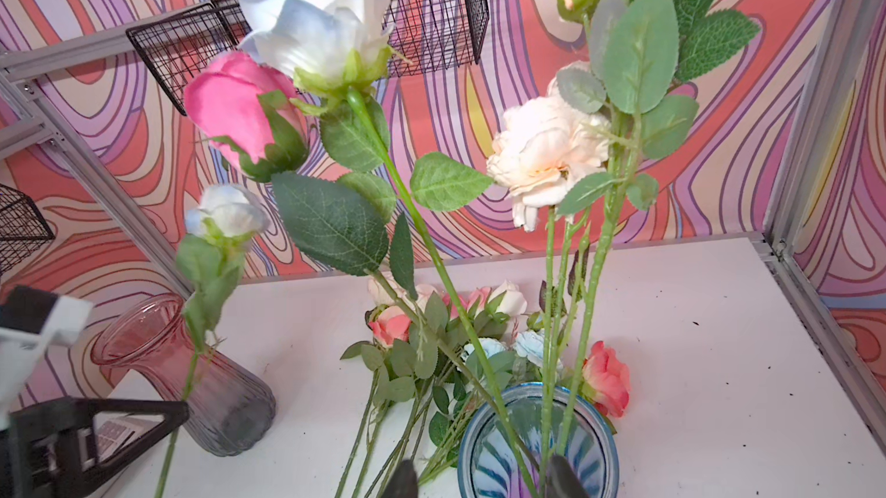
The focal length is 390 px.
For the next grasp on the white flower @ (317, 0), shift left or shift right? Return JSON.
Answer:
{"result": "left"}
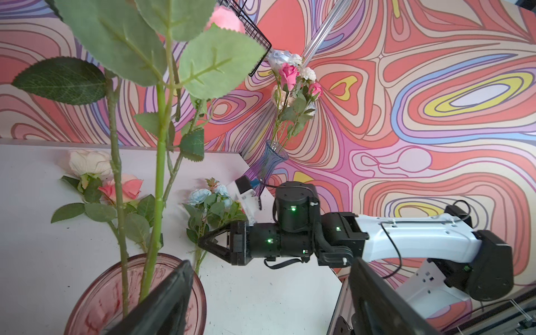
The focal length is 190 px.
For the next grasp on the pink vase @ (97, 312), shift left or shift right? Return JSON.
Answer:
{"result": "left"}
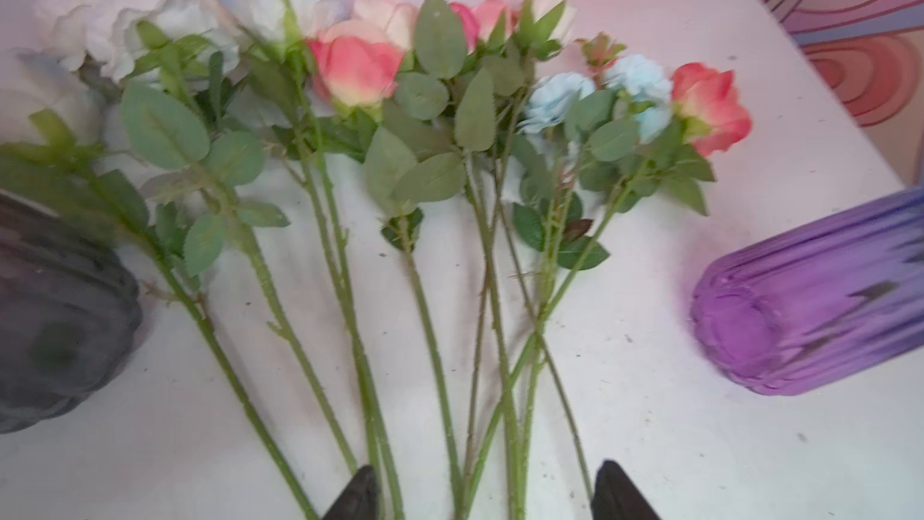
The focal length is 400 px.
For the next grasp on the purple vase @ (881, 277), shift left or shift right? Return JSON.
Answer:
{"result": "right"}
